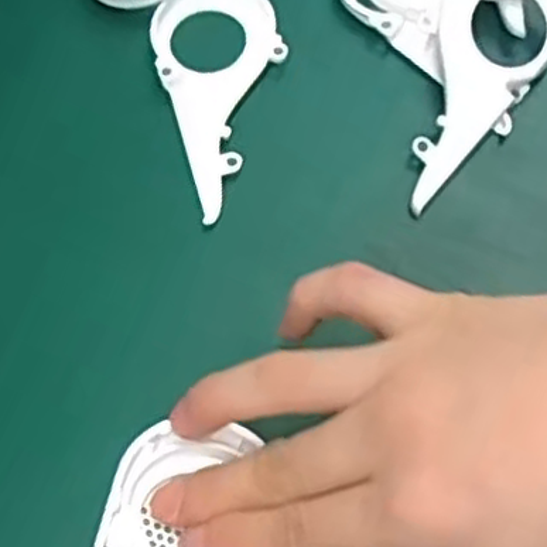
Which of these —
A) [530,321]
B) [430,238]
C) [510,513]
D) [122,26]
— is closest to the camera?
[510,513]

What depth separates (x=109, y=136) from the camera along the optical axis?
34.9 centimetres

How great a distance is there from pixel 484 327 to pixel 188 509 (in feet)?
0.33

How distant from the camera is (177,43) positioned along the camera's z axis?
1.132ft

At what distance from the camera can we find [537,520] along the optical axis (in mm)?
214

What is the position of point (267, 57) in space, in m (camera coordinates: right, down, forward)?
(-0.002, -0.078, 0.330)

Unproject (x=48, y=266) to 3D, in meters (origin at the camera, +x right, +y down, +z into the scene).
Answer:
(-0.085, -0.002, 0.347)

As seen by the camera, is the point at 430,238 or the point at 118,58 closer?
the point at 430,238

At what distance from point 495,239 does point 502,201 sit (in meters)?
0.01

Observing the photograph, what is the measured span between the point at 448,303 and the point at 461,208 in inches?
2.82

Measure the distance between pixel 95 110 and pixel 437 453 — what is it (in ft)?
0.66

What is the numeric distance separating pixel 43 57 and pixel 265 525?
0.20 meters

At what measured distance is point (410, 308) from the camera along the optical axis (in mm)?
247

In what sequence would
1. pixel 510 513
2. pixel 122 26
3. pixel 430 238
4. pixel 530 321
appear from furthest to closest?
pixel 122 26 > pixel 430 238 > pixel 530 321 > pixel 510 513

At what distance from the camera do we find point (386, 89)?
1.087 ft

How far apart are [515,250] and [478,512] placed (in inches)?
4.71

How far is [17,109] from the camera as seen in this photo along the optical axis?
344 mm

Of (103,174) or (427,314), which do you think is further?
(103,174)

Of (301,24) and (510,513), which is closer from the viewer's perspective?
(510,513)

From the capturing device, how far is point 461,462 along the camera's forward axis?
0.696 ft

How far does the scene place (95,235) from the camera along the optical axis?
34.9 centimetres

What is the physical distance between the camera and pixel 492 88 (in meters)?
0.32

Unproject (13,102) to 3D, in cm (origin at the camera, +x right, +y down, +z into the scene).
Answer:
(-9.7, -6.3, 34.4)
